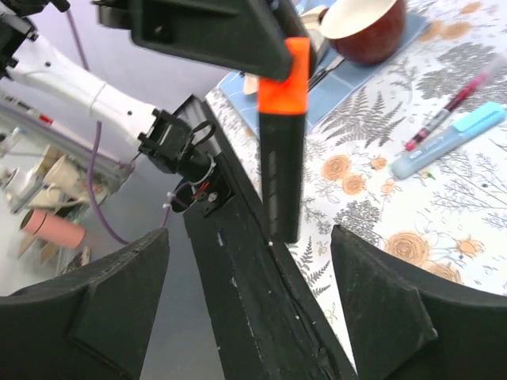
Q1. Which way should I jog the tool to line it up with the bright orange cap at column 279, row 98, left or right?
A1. right

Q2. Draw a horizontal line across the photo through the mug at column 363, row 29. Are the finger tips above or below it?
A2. below

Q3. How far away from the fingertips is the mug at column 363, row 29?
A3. 36.5 cm

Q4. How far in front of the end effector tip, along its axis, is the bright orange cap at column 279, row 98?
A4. 4.7 cm

